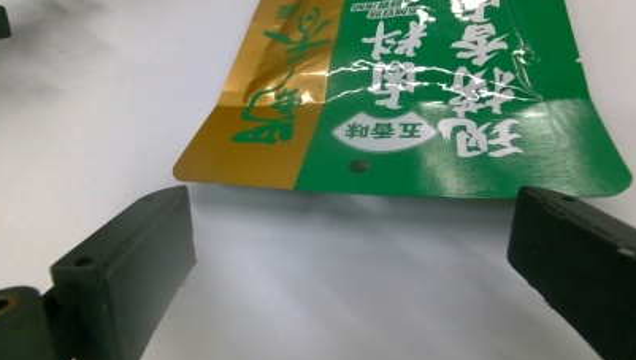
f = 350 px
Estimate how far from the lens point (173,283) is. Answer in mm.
approx. 82 mm

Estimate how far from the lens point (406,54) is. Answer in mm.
approx. 161 mm

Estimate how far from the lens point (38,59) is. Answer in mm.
approx. 256 mm

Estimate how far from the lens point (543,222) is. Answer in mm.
approx. 79 mm

